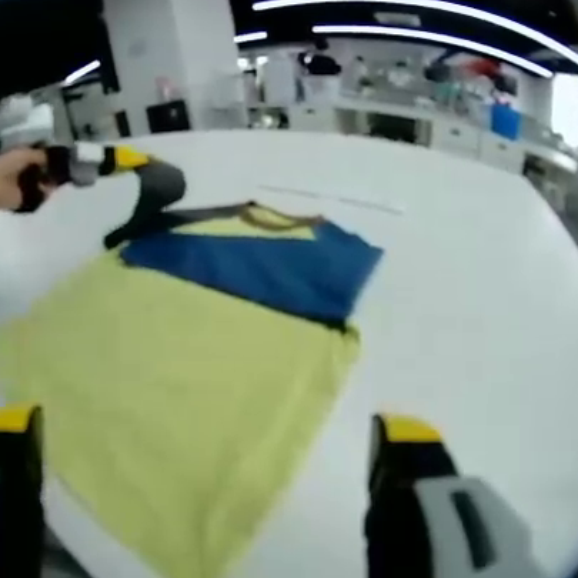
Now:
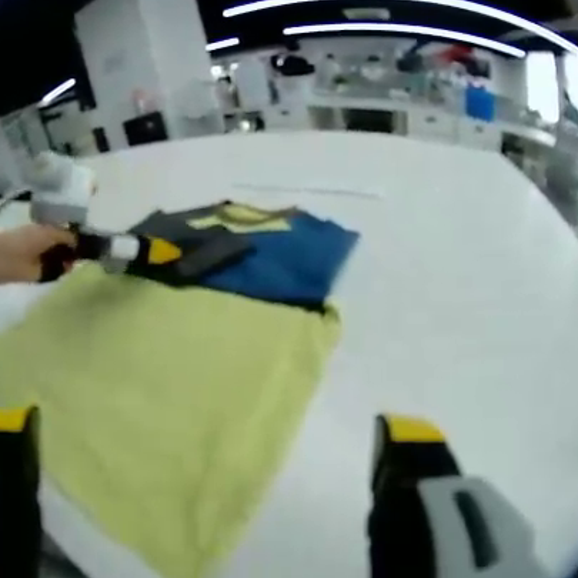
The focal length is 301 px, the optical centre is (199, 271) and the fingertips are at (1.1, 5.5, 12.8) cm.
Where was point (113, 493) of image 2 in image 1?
[119, 493]
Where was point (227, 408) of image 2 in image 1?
[242, 421]
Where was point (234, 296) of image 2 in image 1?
[255, 305]
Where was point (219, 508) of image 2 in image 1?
[227, 517]
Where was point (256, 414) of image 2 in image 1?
[271, 429]
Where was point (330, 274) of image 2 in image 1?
[352, 292]
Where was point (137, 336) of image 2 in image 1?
[151, 336]
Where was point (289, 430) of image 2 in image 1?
[302, 447]
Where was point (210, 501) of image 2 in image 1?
[218, 510]
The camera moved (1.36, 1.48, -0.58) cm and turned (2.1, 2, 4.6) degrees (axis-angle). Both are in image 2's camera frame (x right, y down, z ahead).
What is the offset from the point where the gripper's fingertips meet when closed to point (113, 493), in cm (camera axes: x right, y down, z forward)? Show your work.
In image 1: (119, 493)
Lens distortion: too large to triangulate
Depth by eye ~ 16.3 cm
Right of the camera ~ -6.1 cm
Down from the camera ~ 15.6 cm
Offset = (right, down, depth) - fingertips = (-6.1, 15.6, 16.3) - (1.1, 5.5, 12.8) = (-7.2, 10.1, 3.5) cm
Would closing now pinch that exact spot? no
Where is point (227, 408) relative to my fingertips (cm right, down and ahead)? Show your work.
In image 1: (242, 421)
Lens distortion: too large to triangulate
Depth by eye ~ 19.9 cm
Right of the camera ~ 2.0 cm
Down from the camera ~ 9.8 cm
Offset = (right, down, depth) - fingertips = (2.0, 9.8, 19.9) - (1.1, 5.5, 12.8) = (0.9, 4.3, 7.1) cm
Would closing now pinch that exact spot? no
